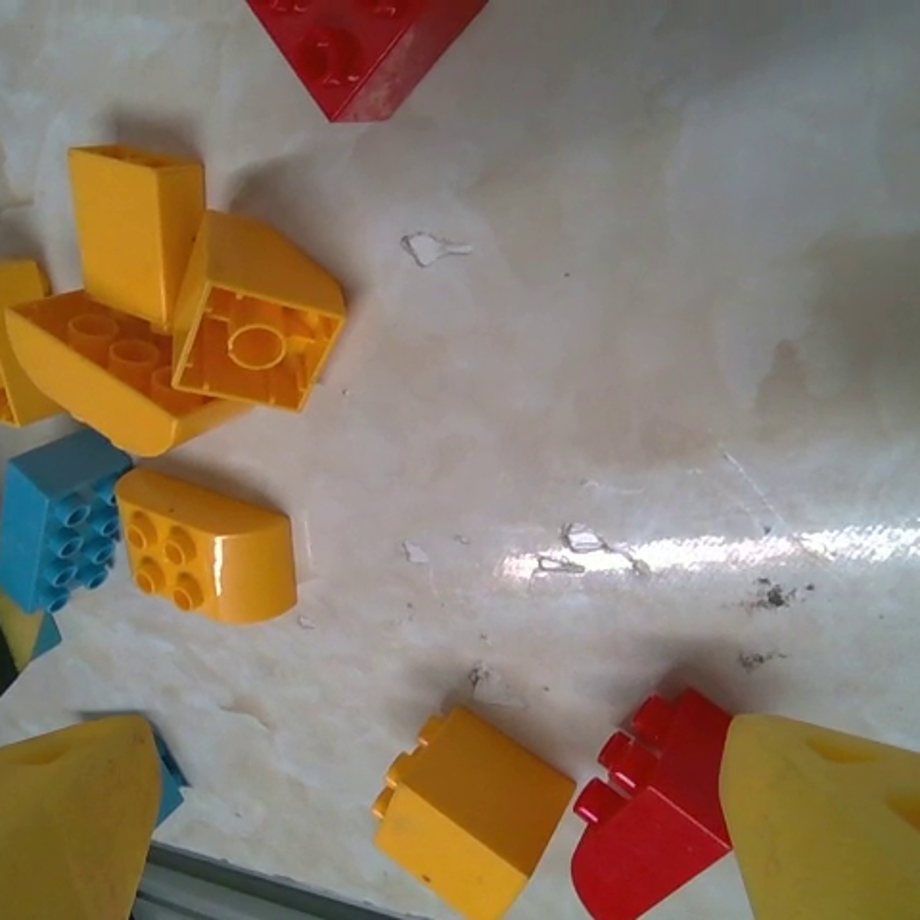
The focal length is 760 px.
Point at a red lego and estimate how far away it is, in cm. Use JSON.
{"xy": [361, 56], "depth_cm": 13.2}
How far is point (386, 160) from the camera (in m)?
0.16
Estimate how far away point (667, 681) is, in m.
0.17
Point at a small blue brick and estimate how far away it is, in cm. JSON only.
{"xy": [58, 537], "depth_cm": 23.7}
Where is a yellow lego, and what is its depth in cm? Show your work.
Location: (470, 805)
Opposite edges: (393, 763), (538, 861)
Span in the image = √((538 - 393)² + (861 - 763)²) = 175 px
True span ≈ 4.2 cm
Depth = focal length × true span / span in the image = 760 × 4.2 / 175 = 18.2 cm
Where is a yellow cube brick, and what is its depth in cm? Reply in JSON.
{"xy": [138, 202], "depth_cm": 17.8}
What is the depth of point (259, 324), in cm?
16.8
